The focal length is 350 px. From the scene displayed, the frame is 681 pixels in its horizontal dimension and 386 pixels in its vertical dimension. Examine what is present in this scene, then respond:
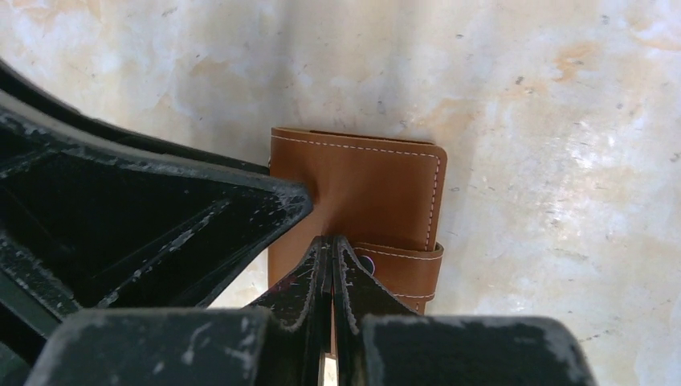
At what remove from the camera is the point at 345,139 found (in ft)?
0.461

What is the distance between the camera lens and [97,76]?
0.618 ft

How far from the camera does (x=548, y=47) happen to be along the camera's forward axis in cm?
12.6

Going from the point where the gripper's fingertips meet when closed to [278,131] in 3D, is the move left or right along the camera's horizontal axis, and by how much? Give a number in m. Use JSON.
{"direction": "left", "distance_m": 0.023}

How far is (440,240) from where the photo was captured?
155mm

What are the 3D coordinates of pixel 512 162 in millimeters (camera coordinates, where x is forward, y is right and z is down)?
(139, 69, -13)

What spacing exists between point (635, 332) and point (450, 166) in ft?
0.333

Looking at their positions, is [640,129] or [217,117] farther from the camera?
[217,117]

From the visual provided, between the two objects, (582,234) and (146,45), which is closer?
(582,234)

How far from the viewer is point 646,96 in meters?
0.122

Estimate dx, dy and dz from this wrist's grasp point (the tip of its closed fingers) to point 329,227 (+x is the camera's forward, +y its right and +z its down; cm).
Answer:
(0.2, -0.1, -0.6)

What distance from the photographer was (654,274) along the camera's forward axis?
0.134 m

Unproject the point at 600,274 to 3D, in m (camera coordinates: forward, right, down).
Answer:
(0.140, 0.106, 0.032)

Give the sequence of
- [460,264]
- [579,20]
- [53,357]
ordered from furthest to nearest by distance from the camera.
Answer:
[460,264], [579,20], [53,357]

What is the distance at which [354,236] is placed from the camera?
5.84 inches

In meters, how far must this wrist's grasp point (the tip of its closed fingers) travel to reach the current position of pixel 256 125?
0.068

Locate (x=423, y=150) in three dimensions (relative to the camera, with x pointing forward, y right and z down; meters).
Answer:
(0.133, 0.032, -0.017)

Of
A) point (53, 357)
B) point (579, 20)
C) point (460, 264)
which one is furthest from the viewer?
point (460, 264)

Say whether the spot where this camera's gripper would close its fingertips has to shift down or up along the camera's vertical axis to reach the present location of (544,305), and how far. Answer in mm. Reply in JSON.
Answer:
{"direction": "down", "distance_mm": 27}

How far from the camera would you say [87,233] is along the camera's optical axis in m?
0.090

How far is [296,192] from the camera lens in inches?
5.25

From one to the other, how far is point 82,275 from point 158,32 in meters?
0.133

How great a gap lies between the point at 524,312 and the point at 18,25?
305 millimetres

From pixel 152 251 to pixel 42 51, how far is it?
0.584ft

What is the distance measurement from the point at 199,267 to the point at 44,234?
1.64 inches

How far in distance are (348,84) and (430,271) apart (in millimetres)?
86

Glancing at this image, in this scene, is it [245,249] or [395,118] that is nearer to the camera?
[245,249]
